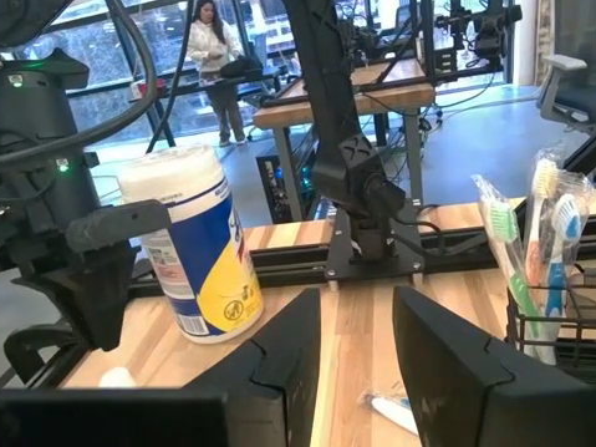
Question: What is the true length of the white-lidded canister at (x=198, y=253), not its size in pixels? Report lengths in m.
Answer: 0.220

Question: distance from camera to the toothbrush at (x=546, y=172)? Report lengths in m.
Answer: 0.288

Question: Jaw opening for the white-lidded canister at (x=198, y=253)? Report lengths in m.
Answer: 0.099

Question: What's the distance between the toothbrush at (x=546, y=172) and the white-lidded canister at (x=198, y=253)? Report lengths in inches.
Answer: 12.8

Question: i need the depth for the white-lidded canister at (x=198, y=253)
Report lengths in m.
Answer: 0.417

